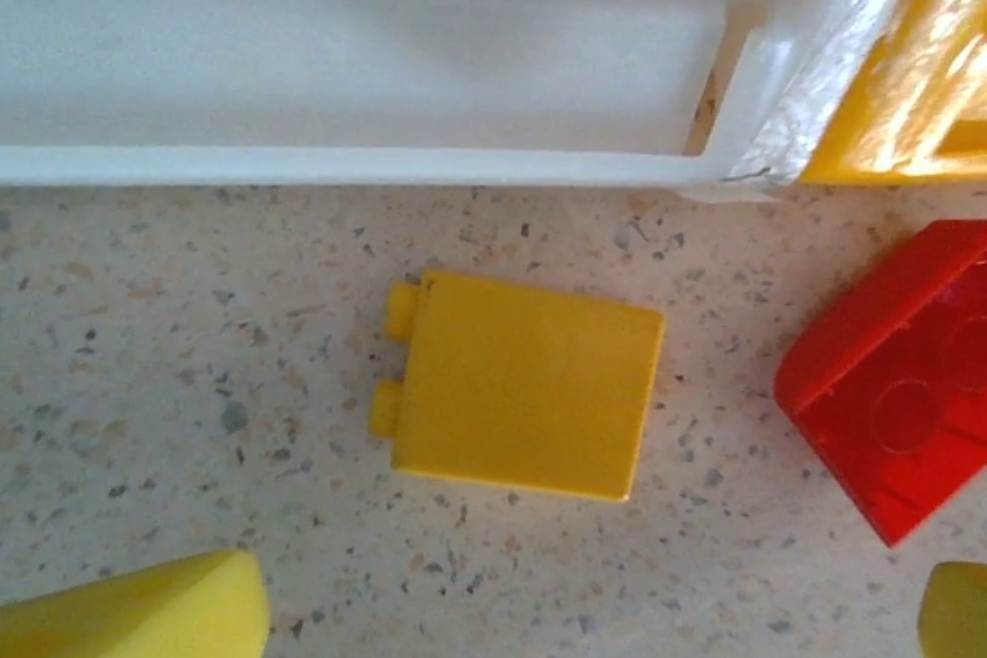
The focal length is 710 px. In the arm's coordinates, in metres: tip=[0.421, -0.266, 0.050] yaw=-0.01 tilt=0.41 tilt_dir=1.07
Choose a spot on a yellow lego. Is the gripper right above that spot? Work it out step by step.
Yellow lego: pixel (528, 384)
Going straight down, the gripper lands at: (551, 501)
Gap right in the image ≈ -0.005 m
Gap up in the image ≈ 0.025 m
Image right, in the arm's axes = (cos(yaw), sin(yaw)) = (cos(-0.01), sin(-0.01)) = (1.000, -0.010)
Image up, in the arm's axes = (-sin(yaw), cos(yaw)) = (0.010, 1.000)
Move = gap right × image right + gap up × image up = -0.005 × (1.000, -0.010) + 0.025 × (0.010, 1.000) = (-0.005, 0.025) m
Target = tip + move = (0.421, -0.266) + (-0.005, 0.025) = (0.416, -0.241) m
Distance to move = √((-0.005)² + 0.025²) = 0.025 m
Lined up (within 0.02 m)? 0.025 ≥ 0.02, so no
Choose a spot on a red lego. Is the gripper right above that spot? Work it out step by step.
Red lego: pixel (955, 346)
Going straight down, the gripper lands at: (551, 501)
Gap right in the image ≈ 0.063 m
Gap up in the image ≈ 0.030 m
Image right, in the arm's axes = (cos(yaw), sin(yaw)) = (cos(-0.01), sin(-0.01)) = (1.000, -0.010)
Image up, in the arm's axes = (-sin(yaw), cos(yaw)) = (0.010, 1.000)
Move = gap right × image right + gap up × image up = 0.063 × (1.000, -0.010) + 0.030 × (0.010, 1.000) = (0.063, 0.029) m
Target = tip + move = (0.421, -0.266) + (0.063, 0.029) = (0.484, -0.237) m
Distance to move = √(0.063² + 0.029²) = 0.069 m
Lined up (within 0.02 m)? 0.069 ≥ 0.02, so no
